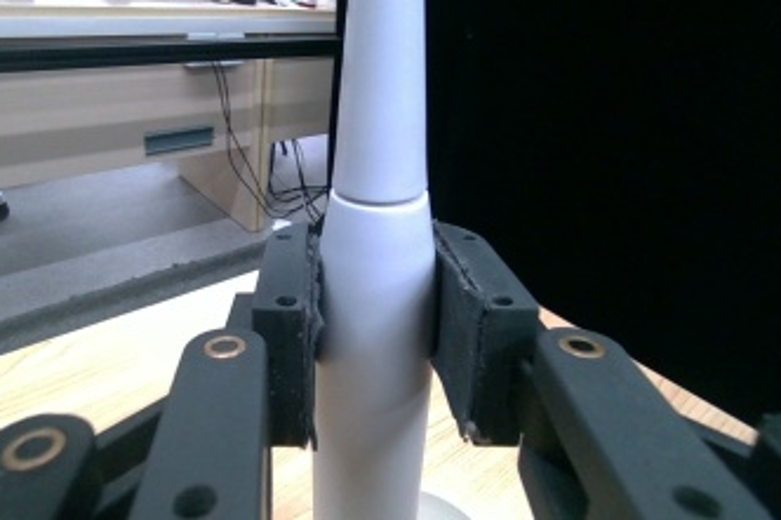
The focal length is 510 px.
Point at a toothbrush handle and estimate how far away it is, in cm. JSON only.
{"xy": [372, 344], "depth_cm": 9.4}
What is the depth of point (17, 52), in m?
0.901
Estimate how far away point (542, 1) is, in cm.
74.8
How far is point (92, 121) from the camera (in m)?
1.297
